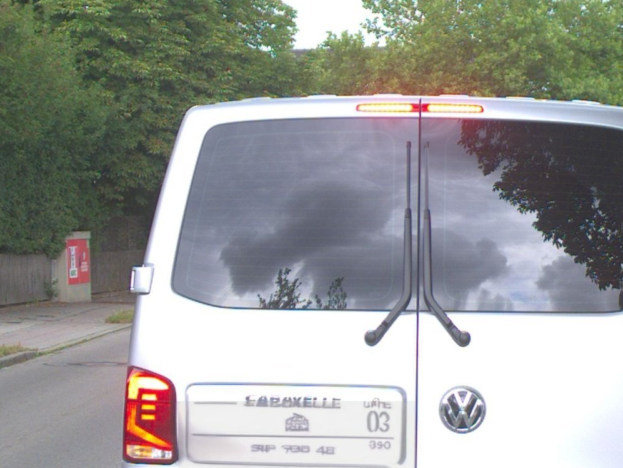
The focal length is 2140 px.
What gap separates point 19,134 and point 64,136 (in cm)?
421

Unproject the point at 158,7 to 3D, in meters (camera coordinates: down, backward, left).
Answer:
(-5.03, -48.26, 3.42)

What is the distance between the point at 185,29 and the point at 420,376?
4355 cm

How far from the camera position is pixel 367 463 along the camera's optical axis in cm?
616

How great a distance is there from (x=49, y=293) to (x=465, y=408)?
39.1 metres

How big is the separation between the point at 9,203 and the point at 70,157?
5.06m

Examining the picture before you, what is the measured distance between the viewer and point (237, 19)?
170 feet

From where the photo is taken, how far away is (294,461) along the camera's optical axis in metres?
6.22

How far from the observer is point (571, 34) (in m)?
79.7

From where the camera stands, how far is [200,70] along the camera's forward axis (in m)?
49.7

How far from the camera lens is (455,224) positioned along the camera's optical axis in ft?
20.7

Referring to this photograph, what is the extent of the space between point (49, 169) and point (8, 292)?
12.4 ft

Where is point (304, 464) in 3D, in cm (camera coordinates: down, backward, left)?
(66, -620, 2)

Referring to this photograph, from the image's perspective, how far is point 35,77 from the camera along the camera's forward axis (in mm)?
37207

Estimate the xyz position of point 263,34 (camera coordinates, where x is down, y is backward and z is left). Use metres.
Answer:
(-4.98, -53.84, 1.20)

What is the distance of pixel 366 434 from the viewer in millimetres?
6200

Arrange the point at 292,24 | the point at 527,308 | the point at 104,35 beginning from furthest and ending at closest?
the point at 292,24, the point at 104,35, the point at 527,308

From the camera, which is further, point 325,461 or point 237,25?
point 237,25

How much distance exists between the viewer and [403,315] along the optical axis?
20.3 feet

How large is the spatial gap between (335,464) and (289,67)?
45082 millimetres

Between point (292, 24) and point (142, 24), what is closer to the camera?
point (142, 24)

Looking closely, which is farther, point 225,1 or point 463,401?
point 225,1

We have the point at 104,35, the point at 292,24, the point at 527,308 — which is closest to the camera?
the point at 527,308
